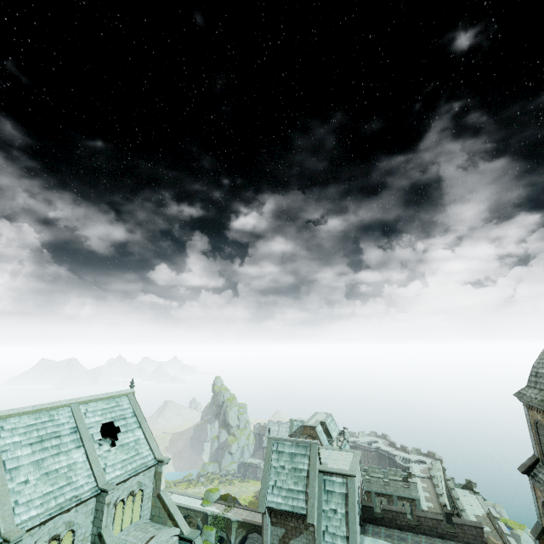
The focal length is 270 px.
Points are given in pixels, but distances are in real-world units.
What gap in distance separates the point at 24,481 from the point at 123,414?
9184mm

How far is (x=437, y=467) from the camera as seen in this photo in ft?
196

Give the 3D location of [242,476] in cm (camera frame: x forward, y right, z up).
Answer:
(7806, -842, -5867)

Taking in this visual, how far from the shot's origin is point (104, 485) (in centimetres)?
2067

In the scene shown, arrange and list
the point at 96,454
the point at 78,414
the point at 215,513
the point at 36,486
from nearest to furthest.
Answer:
the point at 36,486 < the point at 96,454 < the point at 78,414 < the point at 215,513

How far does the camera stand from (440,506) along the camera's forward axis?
46.5 m

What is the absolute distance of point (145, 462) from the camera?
24.8m

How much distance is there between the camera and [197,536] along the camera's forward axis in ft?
76.1

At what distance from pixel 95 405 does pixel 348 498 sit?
25118mm

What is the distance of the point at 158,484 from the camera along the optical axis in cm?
2516

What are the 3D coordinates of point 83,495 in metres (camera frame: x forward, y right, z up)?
(19.61, -13.57, -16.09)

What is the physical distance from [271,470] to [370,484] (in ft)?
88.0

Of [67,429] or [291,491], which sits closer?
[67,429]

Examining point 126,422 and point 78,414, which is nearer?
point 78,414

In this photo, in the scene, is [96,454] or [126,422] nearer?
[96,454]

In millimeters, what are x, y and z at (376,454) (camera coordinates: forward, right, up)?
(72938, 28149, -48891)

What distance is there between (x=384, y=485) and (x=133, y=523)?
38.0 meters

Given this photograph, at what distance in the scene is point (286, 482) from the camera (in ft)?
87.2

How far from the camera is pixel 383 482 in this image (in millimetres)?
43375

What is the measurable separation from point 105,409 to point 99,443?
9.89 ft

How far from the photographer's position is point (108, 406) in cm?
2636

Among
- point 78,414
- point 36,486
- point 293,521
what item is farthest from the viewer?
point 293,521

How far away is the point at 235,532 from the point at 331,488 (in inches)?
1487
